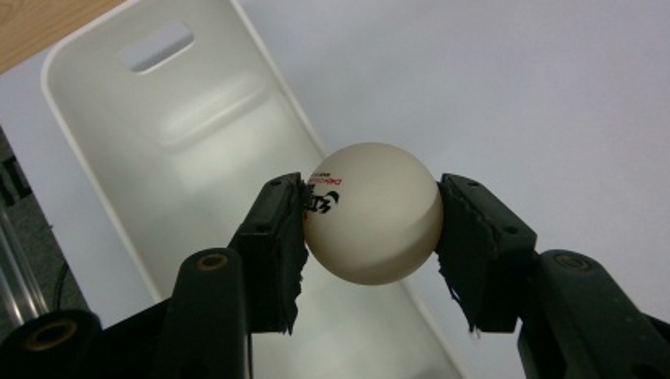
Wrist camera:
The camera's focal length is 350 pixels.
depth of the spot at pixel (664, 46)
A: 0.102 m
B: 0.241 m
C: 0.157 m
B: 0.241 m
depth of the spot at pixel (130, 211)
A: 0.167 m
B: 0.082 m
A: 0.167 m
depth of the spot at pixel (253, 263)
A: 0.074 m
B: 0.020 m
C: 0.048 m
D: 0.031 m
A: 0.074 m
depth of the spot at pixel (12, 315)
A: 1.403 m
B: 0.894 m
B: 0.894 m
depth of the spot at pixel (541, 274)
A: 0.126 m
B: 0.066 m
B: 0.066 m
depth of the spot at pixel (269, 44)
A: 0.139 m
B: 0.257 m
C: 0.474 m
B: 0.257 m
How far from the camera would you say the spot at pixel (594, 136) is?
A: 0.362 m
B: 0.236 m
C: 0.154 m
D: 0.101 m
B: 0.236 m
how far between the spot at pixel (253, 263) and the spot at pixel (12, 315)
A: 0.561 m
B: 1.186 m
B: 1.186 m
